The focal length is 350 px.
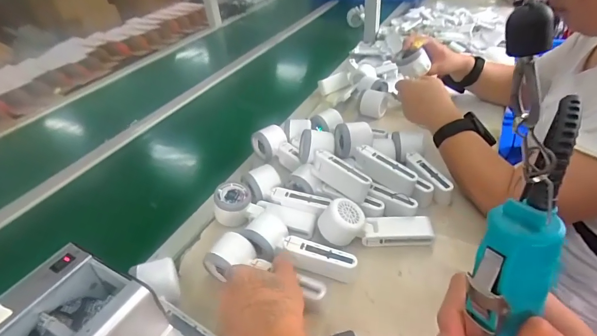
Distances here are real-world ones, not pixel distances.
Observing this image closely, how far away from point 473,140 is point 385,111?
25.6 cm

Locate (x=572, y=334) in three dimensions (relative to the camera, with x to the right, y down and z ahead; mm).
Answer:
(168, 102, 212)

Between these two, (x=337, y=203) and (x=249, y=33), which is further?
(x=249, y=33)

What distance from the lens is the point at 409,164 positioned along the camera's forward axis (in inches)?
23.33

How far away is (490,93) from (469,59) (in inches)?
4.04

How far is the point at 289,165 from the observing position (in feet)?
2.119

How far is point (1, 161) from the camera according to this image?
1293mm

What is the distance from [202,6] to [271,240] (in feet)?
4.131

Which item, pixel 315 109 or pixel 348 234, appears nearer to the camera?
pixel 348 234

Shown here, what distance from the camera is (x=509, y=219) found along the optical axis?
6.86 inches

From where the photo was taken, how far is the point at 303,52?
1411 mm

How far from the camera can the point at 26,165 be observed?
1.361 m

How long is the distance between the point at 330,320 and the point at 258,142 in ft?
1.187

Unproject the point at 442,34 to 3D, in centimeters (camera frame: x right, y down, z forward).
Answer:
(40.3, -37.4, 96.9)

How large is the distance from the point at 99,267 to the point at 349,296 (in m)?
0.293

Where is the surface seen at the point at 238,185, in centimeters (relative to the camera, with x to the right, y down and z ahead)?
(-9.7, 2.9, 56.1)

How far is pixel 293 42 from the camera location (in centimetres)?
135.5

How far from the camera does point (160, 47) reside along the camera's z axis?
52.04 inches

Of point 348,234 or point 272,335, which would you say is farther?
point 348,234

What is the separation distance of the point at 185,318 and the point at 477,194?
1.500 feet

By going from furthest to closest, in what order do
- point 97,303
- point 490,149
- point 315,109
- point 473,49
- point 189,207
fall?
1. point 189,207
2. point 473,49
3. point 315,109
4. point 490,149
5. point 97,303

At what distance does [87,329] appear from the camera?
0.289 m

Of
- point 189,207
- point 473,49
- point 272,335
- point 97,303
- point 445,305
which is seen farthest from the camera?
point 189,207
